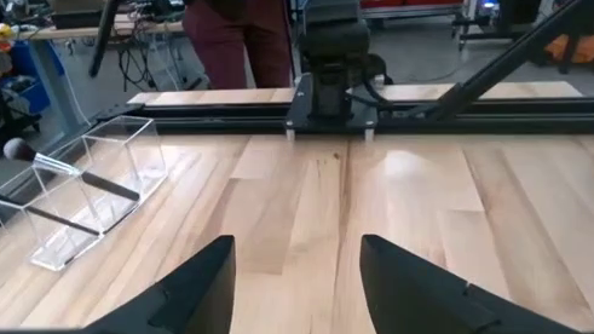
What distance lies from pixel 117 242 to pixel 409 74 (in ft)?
9.355

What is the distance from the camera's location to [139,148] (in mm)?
565

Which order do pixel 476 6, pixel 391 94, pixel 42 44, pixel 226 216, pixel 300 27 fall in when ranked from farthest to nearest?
pixel 476 6 → pixel 42 44 → pixel 391 94 → pixel 300 27 → pixel 226 216

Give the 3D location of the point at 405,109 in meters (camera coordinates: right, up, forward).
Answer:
(0.149, 0.078, 0.560)

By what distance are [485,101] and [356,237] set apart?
0.317 metres

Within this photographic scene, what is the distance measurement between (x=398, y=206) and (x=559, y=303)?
157mm

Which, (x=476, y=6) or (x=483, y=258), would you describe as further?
(x=476, y=6)

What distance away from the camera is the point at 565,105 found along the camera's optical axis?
0.538 metres

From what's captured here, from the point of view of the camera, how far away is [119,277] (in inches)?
13.67

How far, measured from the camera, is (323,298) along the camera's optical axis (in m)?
0.317

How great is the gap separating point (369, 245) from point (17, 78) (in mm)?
3412

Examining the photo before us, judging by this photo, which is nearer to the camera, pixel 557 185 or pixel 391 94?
pixel 557 185

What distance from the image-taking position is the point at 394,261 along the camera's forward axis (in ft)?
0.283

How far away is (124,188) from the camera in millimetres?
437

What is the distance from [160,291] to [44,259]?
0.390m

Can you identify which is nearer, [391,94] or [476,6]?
[391,94]

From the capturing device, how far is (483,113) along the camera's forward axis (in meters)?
0.540

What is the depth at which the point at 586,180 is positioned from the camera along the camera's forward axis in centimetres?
43.0

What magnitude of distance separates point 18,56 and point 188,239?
3.159 meters

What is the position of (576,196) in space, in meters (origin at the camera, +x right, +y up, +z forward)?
(0.277, -0.030, 0.410)

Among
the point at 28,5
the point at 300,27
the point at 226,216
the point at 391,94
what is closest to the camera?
the point at 226,216

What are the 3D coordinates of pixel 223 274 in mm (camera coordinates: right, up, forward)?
(-16, -23, 83)

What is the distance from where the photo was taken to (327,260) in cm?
35.2
